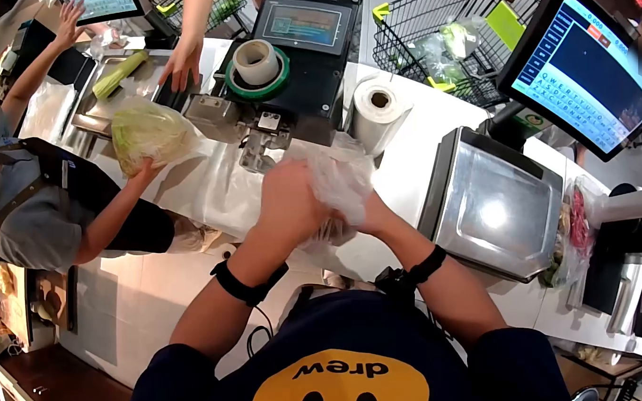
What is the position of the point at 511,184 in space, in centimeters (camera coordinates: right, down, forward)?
(47.9, -4.5, 61.5)

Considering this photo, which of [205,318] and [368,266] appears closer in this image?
[205,318]

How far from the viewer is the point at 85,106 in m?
0.688

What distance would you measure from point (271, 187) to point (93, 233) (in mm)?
570

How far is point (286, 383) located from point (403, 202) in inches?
25.31

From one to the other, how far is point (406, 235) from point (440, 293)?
0.323 ft

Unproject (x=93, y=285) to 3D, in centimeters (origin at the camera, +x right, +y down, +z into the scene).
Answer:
(-153.5, 56.5, 147.4)

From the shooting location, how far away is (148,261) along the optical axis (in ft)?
5.137

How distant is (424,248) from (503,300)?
536 millimetres

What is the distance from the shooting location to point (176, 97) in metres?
0.764

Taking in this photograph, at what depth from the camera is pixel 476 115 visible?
781 mm

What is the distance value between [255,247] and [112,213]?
0.535 metres

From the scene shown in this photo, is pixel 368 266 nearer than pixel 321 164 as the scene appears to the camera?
No

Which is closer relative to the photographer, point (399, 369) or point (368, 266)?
point (399, 369)

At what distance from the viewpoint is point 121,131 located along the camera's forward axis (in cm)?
54.7

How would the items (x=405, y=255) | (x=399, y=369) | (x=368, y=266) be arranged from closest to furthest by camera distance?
(x=399, y=369) < (x=405, y=255) < (x=368, y=266)

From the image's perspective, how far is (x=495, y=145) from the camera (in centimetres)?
69.8

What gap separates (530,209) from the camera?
0.592 metres

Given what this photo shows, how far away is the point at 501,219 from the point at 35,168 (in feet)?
3.590

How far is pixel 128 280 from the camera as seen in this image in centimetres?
149.9

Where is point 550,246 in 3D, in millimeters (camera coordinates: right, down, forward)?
(603, 106, 575)

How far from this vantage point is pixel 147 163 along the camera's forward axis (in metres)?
0.617

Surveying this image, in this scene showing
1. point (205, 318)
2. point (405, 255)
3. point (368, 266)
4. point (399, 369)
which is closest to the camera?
point (399, 369)
